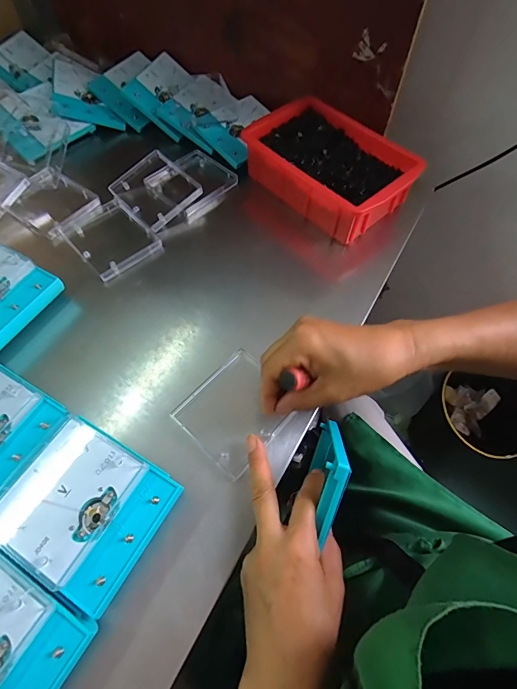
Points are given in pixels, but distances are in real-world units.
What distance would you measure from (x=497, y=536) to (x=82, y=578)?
0.45 m

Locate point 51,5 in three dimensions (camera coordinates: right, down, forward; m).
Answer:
(-0.327, -0.535, 0.582)

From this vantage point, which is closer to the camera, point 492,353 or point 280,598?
point 280,598

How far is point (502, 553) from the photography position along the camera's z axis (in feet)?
0.72

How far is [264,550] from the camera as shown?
0.879 feet

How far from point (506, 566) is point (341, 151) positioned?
464mm

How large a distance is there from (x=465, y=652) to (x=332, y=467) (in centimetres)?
12.2

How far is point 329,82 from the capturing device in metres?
0.47

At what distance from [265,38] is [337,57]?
0.327 feet

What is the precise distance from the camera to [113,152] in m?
0.57

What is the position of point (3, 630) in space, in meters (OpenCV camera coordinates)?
(-0.167, 0.187, 0.241)

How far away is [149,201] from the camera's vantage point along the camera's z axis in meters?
0.50

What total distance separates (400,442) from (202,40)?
688 millimetres

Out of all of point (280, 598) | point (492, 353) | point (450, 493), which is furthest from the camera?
point (450, 493)

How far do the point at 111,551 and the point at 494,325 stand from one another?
13.14 inches

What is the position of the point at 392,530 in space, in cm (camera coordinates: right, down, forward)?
(17.8, 24.6, 48.8)

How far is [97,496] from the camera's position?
0.28 m

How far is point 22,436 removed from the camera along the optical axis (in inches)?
11.97

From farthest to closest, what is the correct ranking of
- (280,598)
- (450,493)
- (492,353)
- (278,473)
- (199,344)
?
1. (450,493)
2. (199,344)
3. (278,473)
4. (492,353)
5. (280,598)

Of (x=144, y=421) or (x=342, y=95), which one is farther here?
(x=342, y=95)

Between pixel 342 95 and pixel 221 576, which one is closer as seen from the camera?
pixel 221 576

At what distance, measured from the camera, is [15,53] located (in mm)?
552

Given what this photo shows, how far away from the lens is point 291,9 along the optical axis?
0.43 metres
